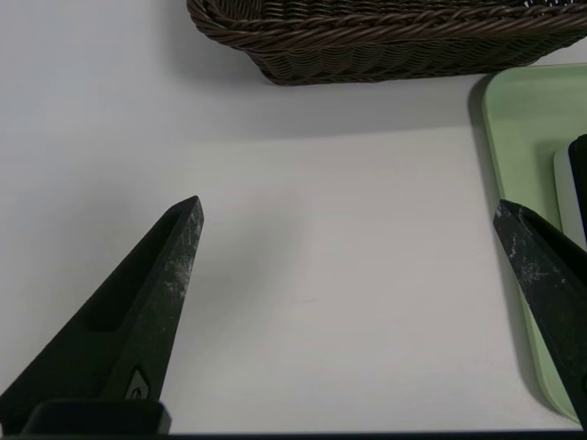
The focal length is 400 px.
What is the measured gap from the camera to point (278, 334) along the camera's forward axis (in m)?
0.276

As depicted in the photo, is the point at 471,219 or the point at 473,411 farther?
the point at 471,219

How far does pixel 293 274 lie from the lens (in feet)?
0.944

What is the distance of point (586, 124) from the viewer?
30.2 cm

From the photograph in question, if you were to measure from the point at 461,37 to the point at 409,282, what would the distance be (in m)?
0.163

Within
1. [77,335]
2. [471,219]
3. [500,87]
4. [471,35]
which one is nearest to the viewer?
[77,335]

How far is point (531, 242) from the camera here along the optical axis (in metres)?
0.099

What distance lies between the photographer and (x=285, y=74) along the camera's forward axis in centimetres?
31.2

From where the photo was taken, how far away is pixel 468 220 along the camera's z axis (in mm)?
288

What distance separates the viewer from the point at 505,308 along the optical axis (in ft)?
0.879

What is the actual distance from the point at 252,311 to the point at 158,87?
0.208m

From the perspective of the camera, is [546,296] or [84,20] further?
[84,20]

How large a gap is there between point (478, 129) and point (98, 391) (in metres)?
0.323

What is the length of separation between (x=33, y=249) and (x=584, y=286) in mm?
346

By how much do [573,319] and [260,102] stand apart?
0.958 feet

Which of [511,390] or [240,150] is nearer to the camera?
[511,390]

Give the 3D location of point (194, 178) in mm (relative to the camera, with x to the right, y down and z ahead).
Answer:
(-77, -33, 316)

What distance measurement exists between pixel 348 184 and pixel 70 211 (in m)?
0.218

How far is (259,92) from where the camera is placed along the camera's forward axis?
1.101 feet

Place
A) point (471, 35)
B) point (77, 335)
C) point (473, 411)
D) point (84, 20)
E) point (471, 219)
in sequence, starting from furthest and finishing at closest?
point (84, 20), point (471, 219), point (473, 411), point (471, 35), point (77, 335)

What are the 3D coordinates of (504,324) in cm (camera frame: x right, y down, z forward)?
(14.8, 7.3, 26.5)

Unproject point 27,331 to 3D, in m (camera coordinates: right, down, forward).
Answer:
(-0.190, 0.080, 0.292)

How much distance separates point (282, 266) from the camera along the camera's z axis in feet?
0.951
